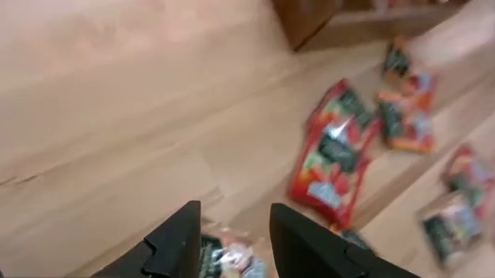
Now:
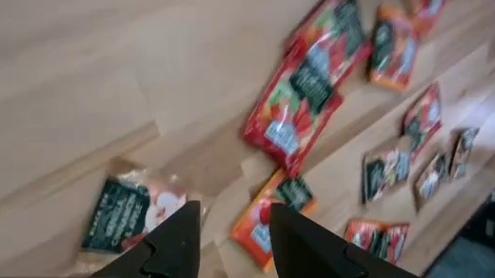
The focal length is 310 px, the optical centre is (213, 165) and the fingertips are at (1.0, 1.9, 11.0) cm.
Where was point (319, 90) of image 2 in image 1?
[346, 156]
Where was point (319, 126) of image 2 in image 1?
[357, 185]
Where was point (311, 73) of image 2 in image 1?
[334, 144]
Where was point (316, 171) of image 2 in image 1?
[371, 228]
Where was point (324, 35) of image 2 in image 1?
[335, 117]
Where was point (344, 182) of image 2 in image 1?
[406, 239]
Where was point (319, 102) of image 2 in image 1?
[349, 165]
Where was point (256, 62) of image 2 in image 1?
[287, 140]
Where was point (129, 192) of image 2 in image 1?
[206, 242]
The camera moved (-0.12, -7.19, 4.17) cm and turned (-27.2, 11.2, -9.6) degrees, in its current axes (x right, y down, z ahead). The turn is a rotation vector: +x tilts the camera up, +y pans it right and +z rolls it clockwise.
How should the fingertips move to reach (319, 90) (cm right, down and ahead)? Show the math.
In image 1: (346, 156)
Lens distortion: small
Corrected for the turn = (346, 156) rotated by (27.2, -11.2, 9.6) degrees = (302, 21)
Disparity in y = 21 - 90 = -69 px
Pixels from centre = 21 - 165 = -144 px
Depth = (focal length * move down - pixels from centre * move ahead) / disparity = (310 * (-7.19) - (-144) * 4.17) / (-69) = (-2228.9 - (-600.48)) / (-69) = -1628.42 / (-69) = 23.6 cm
Right of the camera = (x - centre x) * depth / focal length = (319 - 213) * 23.6 / 310 = 8.1 cm
Down from the camera = (y - centre y) * depth / focal length = (90 - 165) * 23.6 / 310 = -5.7 cm
From the fingertips = (right, down, depth) - fingertips = (8.1, -5.7, 23.6) - (1.0, 1.9, 11.0) = (7.1, -7.6, 12.6) cm
Between the fingers? no
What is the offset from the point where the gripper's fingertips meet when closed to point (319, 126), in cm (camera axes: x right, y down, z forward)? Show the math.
In image 1: (357, 185)
Lens distortion: small
Corrected for the turn = (357, 185) rotated by (27.2, -11.2, 9.6) degrees = (302, 54)
Disparity in y = 54 - 126 = -72 px
Pixels from centre = 54 - 165 = -111 px
Depth = (focal length * move down - pixels from centre * move ahead) / disparity = (310 * (-7.19) - (-111) * 4.17) / (-72) = (-2228.9 - (-462.87)) / (-72) = -1766.03 / (-72) = 24.5 cm
Right of the camera = (x - centre x) * depth / focal length = (319 - 213) * 24.5 / 310 = 8.4 cm
Down from the camera = (y - centre y) * depth / focal length = (126 - 165) * 24.5 / 310 = -3.1 cm
From the fingertips = (right, down, depth) - fingertips = (8.4, -3.1, 24.5) - (1.0, 1.9, 11.0) = (7.4, -5.0, 13.5) cm
Between the fingers? no
